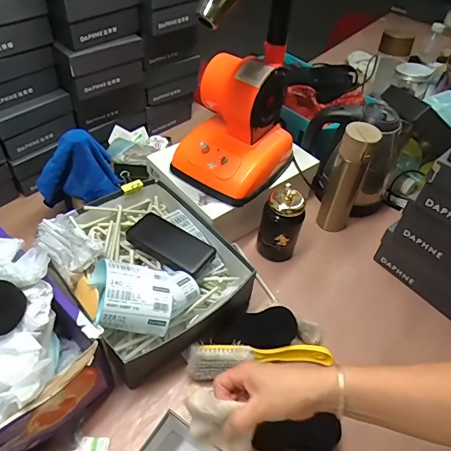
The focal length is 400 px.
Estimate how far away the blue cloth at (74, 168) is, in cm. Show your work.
Edges: (37, 190), (108, 153)
True span across the view ≈ 15.0 cm
Span in the image = √((108 - 37)² + (190 - 153)²) = 80 px
Depth = focal length × true span / span in the image = 400 × 15.0 / 80 = 75.0 cm
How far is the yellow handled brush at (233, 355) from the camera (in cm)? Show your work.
Edges: (187, 362), (334, 362)
True span across the view ≈ 23.2 cm
Span in the image = 334 - 187 = 147 px
Depth = focal length × true span / span in the image = 400 × 23.2 / 147 = 63.1 cm
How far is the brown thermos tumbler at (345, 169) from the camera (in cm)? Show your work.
Edges: (368, 123), (325, 230)
True span across the view ≈ 23.4 cm
Span in the image = √((368 - 325)² + (230 - 123)²) = 115 px
Depth = focal length × true span / span in the image = 400 × 23.4 / 115 = 81.4 cm
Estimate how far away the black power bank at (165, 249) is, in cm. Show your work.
Edges: (133, 224), (206, 266)
True span across the view ≈ 14.9 cm
Span in the image = √((206 - 133)² + (266 - 224)²) = 84 px
Depth = focal length × true span / span in the image = 400 × 14.9 / 84 = 71.0 cm
